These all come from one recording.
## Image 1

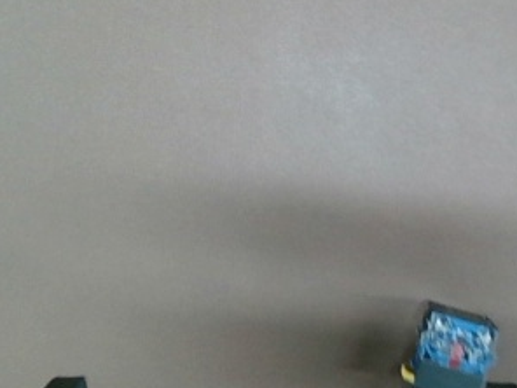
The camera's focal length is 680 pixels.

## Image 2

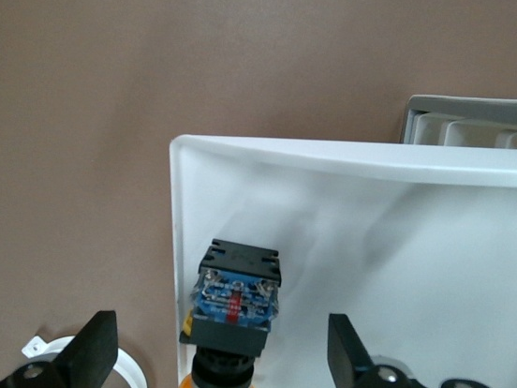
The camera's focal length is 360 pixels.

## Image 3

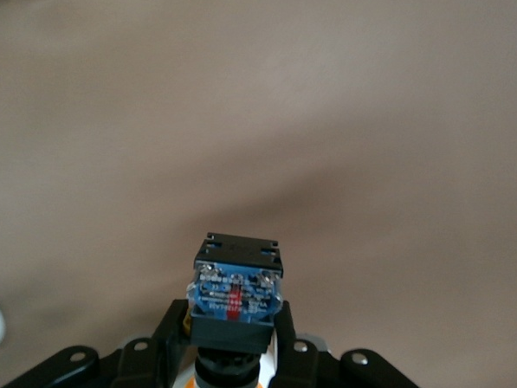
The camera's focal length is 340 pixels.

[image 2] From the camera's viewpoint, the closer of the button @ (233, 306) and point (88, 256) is the button @ (233, 306).
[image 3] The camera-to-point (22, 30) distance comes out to 457 mm.
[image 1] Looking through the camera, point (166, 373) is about 373 mm away.
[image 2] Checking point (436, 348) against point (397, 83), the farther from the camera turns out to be point (397, 83).
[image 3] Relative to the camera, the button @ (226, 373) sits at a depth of 131 mm.
